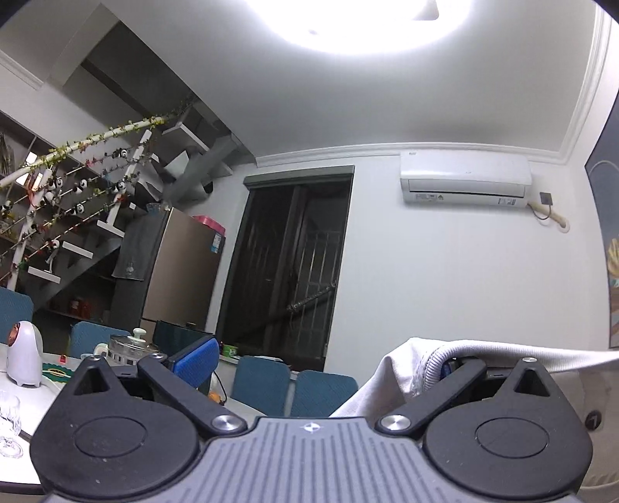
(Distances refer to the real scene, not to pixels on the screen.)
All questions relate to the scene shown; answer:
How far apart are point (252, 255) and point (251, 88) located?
4.152 feet

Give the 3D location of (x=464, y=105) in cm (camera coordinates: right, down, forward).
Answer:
(92.2, -99.9, 136.6)

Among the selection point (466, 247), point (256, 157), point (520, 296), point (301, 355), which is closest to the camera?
point (520, 296)

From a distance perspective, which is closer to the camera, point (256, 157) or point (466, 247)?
point (466, 247)

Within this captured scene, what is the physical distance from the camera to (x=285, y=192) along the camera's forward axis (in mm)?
2320

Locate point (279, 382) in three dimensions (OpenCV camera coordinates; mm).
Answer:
(-200, 693, 1674)

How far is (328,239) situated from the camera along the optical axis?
204.7cm

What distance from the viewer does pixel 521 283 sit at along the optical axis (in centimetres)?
134.0

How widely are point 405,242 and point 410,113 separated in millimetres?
840

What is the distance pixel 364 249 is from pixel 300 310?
23.34 inches

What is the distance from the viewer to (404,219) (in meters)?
1.75

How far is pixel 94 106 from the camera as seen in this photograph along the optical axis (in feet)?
5.67

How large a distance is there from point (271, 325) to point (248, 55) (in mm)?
1766

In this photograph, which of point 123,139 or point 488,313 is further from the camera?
point 123,139

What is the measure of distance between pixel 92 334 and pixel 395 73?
2128 mm

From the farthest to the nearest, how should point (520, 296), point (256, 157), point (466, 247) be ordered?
point (256, 157) → point (466, 247) → point (520, 296)

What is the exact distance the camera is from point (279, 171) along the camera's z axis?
7.553 ft

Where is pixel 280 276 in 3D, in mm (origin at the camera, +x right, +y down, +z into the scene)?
(-227, 47, 2082)

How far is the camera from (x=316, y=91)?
1.55 m

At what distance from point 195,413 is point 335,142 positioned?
87.17 inches

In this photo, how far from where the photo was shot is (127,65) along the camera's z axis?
1733 mm

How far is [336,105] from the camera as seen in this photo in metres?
1.65
